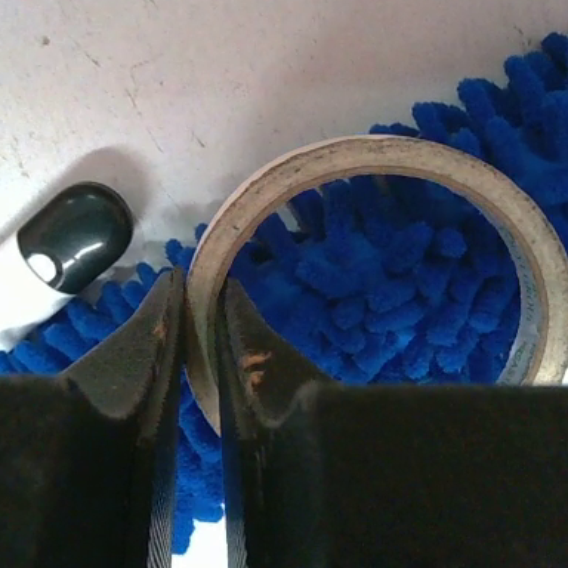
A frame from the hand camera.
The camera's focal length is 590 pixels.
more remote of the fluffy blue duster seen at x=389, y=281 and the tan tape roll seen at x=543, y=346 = fluffy blue duster
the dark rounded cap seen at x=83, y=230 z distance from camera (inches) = 6.9
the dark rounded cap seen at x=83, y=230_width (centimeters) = 3.5
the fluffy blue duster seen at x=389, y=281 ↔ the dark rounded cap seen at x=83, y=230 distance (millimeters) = 89
